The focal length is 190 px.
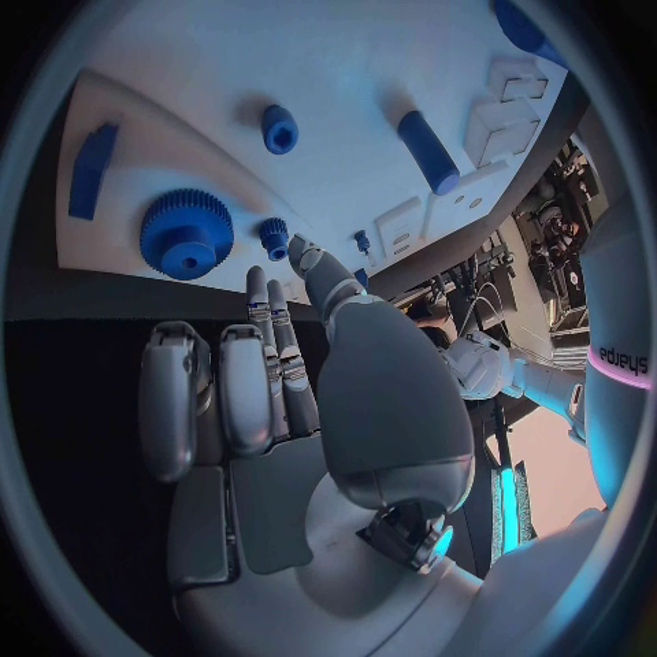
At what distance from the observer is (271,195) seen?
4.13 inches

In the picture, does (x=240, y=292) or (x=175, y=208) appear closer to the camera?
(x=175, y=208)

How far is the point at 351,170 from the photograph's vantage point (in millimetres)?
98

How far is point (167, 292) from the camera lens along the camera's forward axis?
0.14m

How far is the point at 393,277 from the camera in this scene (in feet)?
1.37

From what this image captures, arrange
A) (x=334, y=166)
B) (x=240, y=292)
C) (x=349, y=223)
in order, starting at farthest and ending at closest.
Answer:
(x=240, y=292), (x=349, y=223), (x=334, y=166)

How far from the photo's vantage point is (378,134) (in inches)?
3.01

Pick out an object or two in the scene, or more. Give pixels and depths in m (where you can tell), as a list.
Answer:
- cylinder (427, 152): 0.066 m
- board (383, 84)

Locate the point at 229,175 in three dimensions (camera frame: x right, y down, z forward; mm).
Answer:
(-51, -67, 79)

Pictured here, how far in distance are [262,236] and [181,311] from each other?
147mm

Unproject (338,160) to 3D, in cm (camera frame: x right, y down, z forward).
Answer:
(0.9, -7.6, 8.8)

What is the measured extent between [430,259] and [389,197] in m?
0.31

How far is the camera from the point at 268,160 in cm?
7.2

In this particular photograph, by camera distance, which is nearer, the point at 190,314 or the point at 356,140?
the point at 356,140

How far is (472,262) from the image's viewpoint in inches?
24.78

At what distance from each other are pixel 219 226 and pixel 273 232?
4.0 centimetres

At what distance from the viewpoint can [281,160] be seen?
75 mm

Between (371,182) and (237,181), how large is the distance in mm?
92
